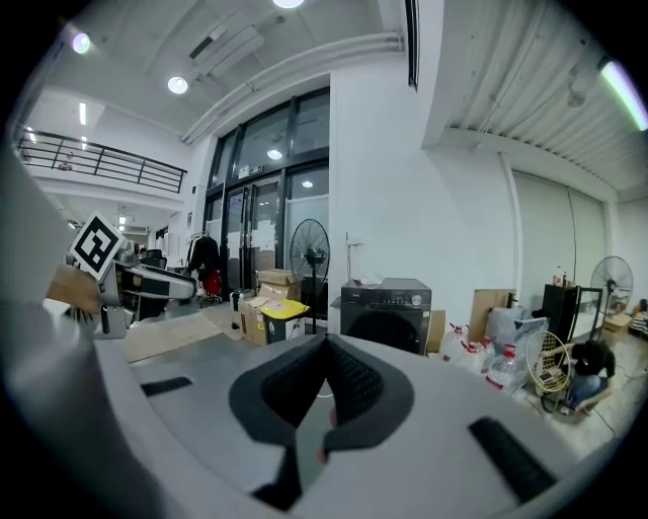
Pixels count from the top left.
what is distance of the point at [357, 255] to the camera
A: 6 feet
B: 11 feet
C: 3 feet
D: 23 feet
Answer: A: 6 feet
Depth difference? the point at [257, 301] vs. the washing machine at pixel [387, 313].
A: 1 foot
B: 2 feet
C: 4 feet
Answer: B: 2 feet
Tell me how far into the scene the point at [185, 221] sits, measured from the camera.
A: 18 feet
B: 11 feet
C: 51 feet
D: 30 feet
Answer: B: 11 feet
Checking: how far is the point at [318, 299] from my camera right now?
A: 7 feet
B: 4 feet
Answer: A: 7 feet
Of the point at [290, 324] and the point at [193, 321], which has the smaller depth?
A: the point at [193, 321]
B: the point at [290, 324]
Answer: B: the point at [290, 324]
